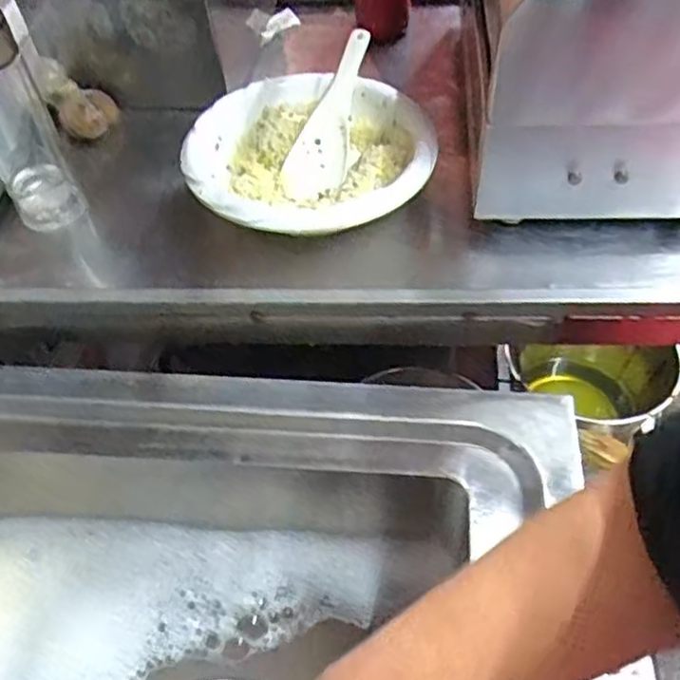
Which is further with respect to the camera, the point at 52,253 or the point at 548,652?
the point at 52,253

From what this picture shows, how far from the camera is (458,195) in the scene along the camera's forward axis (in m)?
0.684

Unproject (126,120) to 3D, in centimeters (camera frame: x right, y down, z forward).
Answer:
(-24.2, -25.0, 81.0)

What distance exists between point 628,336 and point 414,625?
36.5cm

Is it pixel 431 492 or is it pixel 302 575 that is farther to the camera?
pixel 302 575

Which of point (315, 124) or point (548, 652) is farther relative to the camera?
point (315, 124)

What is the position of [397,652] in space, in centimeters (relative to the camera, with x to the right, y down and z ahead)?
(2.9, 15.7, 35.8)

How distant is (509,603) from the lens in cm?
33.7

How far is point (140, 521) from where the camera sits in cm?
71.6

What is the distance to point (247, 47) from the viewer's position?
902mm

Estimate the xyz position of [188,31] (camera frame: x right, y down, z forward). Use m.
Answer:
(-0.162, -0.331, 0.764)

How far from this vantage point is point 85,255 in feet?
2.523

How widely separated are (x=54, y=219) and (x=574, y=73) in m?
0.515

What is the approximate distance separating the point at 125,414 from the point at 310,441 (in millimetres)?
167

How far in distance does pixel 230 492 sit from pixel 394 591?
0.605 ft

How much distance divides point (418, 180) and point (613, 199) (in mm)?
178

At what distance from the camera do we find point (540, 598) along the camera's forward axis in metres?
0.327

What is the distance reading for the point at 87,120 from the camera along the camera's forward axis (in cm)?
80.3

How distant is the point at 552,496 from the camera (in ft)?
1.837

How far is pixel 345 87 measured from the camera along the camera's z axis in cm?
73.6

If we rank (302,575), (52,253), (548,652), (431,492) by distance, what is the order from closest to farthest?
(548,652), (431,492), (302,575), (52,253)

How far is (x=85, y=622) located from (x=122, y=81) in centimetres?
58.7

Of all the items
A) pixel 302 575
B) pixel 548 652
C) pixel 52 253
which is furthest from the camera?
pixel 52 253
